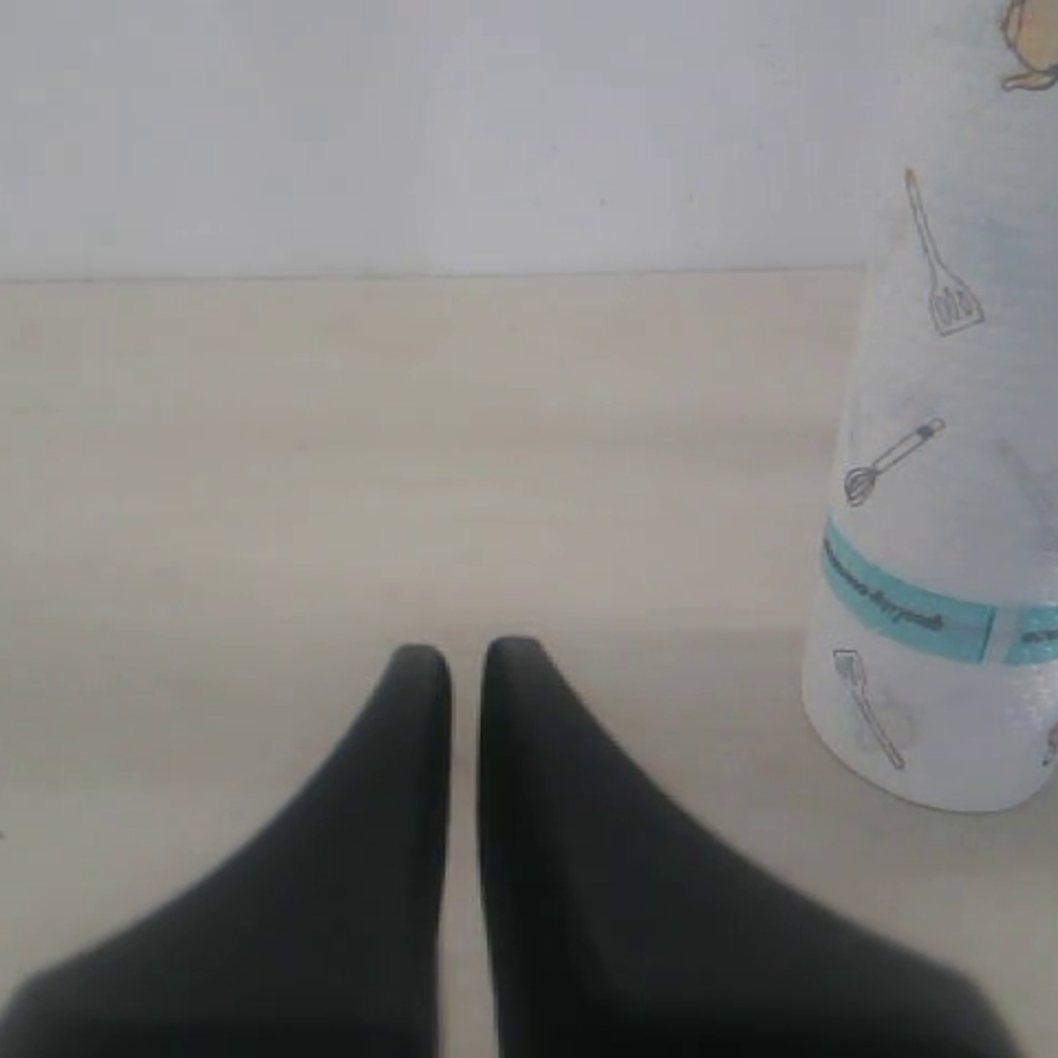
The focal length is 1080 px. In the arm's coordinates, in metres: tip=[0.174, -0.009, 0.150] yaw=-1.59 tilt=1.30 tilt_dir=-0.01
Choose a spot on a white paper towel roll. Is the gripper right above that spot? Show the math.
White paper towel roll: at (1001, 397)
Where the gripper would land: below the image
Error right in the image ≈ 0.126 m
Error up in the image ≈ 0.147 m
Image right, in the arm's axes = (cos(yaw), sin(yaw)) = (cos(-1.59), sin(-1.59)) = (-0.019, -1.000)
Image up, in the arm's axes = (-sin(yaw), cos(yaw)) = (1.000, -0.019)
Move = error right × image right + error up × image up = 0.126 × (-0.019, -1.000) + 0.147 × (1.000, -0.019) = (0.145, -0.129) m
New position = tip + move = (0.174, -0.009) + (0.145, -0.129) = (0.319, -0.138) m
Length of the move = √(0.145² + (-0.129)²) = 0.194 m
Lined up (within 0.02 m)? 0.194 ≥ 0.02, so no
